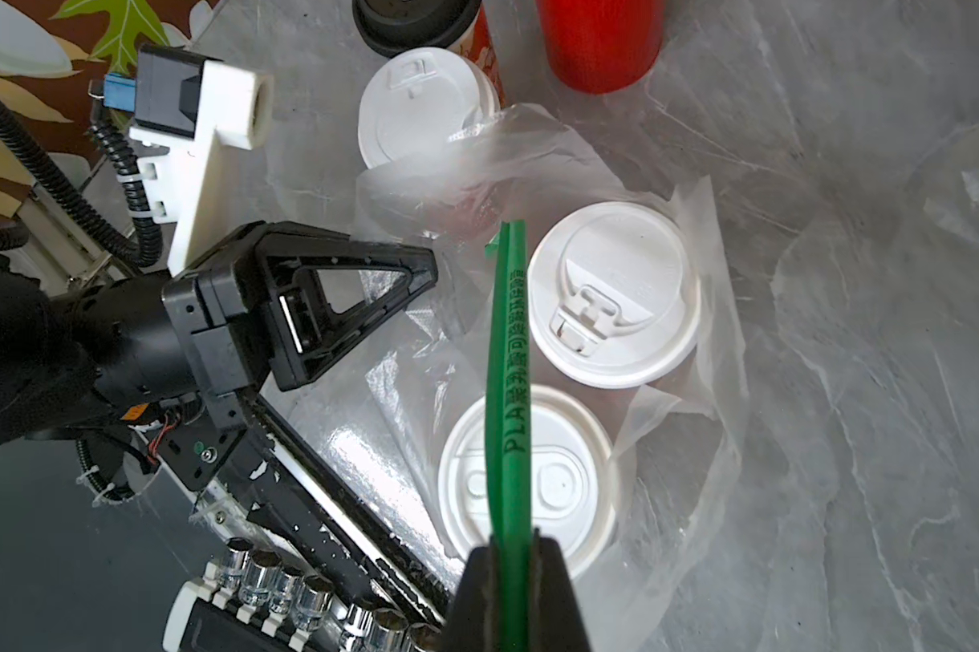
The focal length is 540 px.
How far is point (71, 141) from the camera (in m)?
0.635
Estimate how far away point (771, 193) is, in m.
0.438
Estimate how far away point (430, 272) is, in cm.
26.4
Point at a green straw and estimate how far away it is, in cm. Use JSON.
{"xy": [510, 288], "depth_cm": 13.7}
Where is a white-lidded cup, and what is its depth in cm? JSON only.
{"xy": [612, 272], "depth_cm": 27.2}
